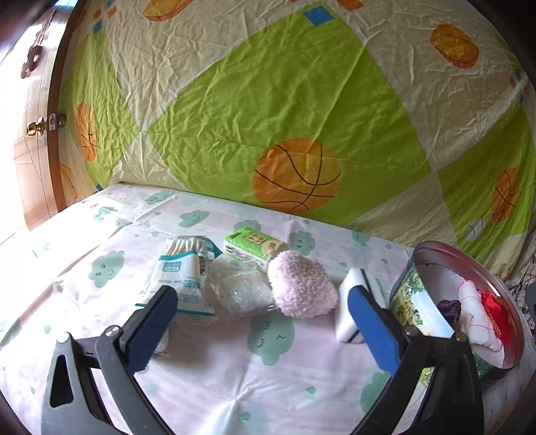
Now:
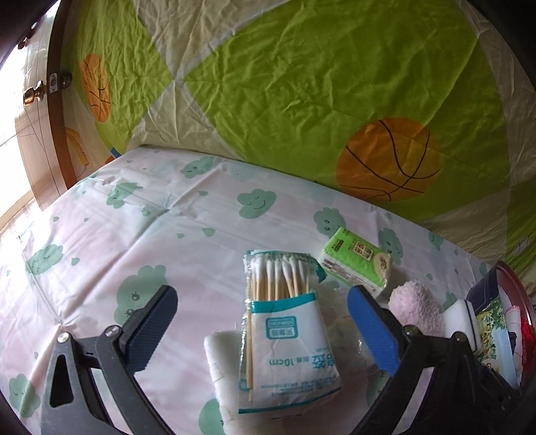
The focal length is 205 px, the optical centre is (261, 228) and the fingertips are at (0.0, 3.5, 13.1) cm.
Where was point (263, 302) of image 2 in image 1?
[166, 256]
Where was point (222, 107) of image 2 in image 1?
[171, 152]
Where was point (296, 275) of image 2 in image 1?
[193, 246]
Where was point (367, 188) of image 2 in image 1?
[283, 201]
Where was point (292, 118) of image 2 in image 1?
[215, 155]
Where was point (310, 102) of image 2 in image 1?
[226, 142]
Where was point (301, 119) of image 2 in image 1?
[221, 155]
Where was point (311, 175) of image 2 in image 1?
[237, 197]
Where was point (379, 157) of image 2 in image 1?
[282, 173]
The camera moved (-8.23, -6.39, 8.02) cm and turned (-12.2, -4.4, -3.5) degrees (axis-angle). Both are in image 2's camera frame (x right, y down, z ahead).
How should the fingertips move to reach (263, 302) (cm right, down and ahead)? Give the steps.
Same point in image 1: (166, 256)
Lens distortion: small
Without the rotation = (166, 256) rotated by (12.2, 4.4, 3.5) degrees = (185, 207)
Disparity in y = 207 - 302 = -95 px
Pixels from centre = 207 - 228 = -21 px
Depth = (focal length · move down - pixels from centre · move ahead) / disparity = (205 · (-6.39) - (-21) · 8.02) / (-95) = (-1309.95 - (-168.42)) / (-95) = -1141.53 / (-95) = 12.0 cm
Right of the camera ≈ 0.1 cm
Down from the camera ≈ 4.6 cm
From the fingertips = (right, down, depth) - fingertips = (0.1, 4.6, 12.0) - (0.0, 3.5, 13.1) = (0.1, 1.1, -1.1) cm
Would the fingertips close on that exact spot? yes
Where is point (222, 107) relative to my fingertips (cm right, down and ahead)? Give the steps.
Same point in image 1: (171, 152)
Lens distortion: too large to triangulate
Estimated depth ≈ 23.8 cm
Right of the camera ≈ -5.3 cm
Down from the camera ≈ -16.3 cm
From the fingertips = (right, down, depth) - fingertips = (-5.3, -16.3, 23.8) - (0.0, 3.5, 13.1) = (-5.3, -19.8, 10.7) cm
Would the fingertips close on that exact spot? no
